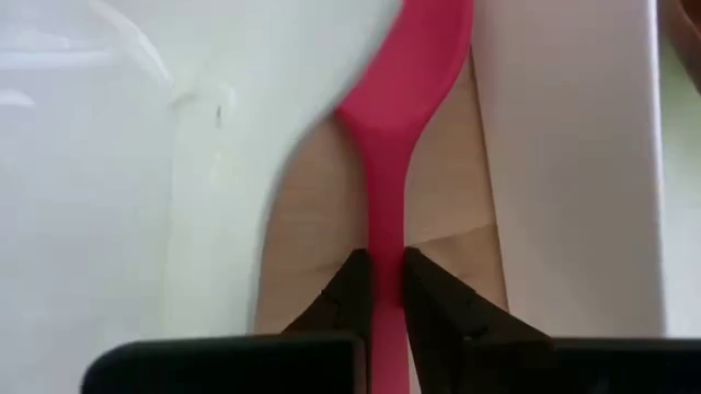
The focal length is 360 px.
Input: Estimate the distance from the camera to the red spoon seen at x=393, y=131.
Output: Approximately 9.7 cm.
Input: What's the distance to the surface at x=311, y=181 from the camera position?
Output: It's about 10.2 cm away.
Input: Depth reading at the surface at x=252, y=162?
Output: 9.7 cm.
